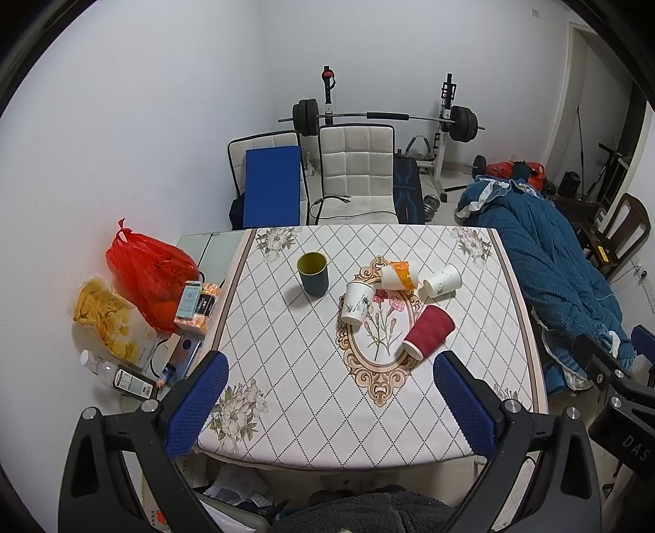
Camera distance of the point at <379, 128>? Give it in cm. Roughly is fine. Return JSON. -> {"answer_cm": 108}
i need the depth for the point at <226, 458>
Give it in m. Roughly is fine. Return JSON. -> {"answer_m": 0.43}
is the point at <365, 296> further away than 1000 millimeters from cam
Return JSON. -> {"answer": false}
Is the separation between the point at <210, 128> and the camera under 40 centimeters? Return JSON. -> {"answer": false}
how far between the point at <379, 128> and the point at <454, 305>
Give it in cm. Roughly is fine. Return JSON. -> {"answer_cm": 95}
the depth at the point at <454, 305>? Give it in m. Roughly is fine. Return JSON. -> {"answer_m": 0.59}
